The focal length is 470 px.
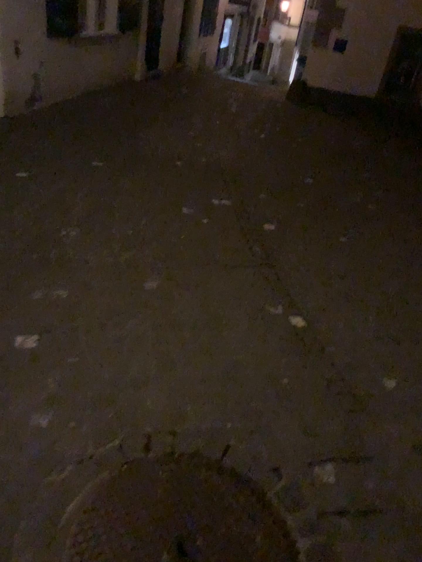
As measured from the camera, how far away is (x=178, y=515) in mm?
1491

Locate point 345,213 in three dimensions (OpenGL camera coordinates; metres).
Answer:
(1.33, 0.61, -4.59)

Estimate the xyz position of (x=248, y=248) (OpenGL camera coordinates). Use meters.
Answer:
(0.30, 0.21, -3.63)

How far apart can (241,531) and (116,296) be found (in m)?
1.54

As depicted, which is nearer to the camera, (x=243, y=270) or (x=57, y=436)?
(x=57, y=436)

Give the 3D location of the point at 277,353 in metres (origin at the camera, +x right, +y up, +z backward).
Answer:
(0.35, -0.41, -2.43)

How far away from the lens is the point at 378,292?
3193 mm

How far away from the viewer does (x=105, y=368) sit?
2113 millimetres

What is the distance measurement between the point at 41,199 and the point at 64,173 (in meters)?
0.68

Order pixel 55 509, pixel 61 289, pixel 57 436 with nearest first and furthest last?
pixel 55 509, pixel 57 436, pixel 61 289

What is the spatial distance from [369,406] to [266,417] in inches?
21.1

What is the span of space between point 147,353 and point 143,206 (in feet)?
6.64

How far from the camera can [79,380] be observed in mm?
2020

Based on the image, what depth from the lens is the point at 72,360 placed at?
2139 mm

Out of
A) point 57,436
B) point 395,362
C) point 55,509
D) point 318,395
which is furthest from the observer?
point 395,362

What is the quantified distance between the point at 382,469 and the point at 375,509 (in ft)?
0.69

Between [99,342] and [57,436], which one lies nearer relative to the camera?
[57,436]

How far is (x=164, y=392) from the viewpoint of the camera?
6.66 ft

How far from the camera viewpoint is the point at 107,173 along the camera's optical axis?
15.0ft

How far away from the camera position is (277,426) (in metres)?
1.95

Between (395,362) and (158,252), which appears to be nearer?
(395,362)

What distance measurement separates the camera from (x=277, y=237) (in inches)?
153

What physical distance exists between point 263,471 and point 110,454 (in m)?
0.57
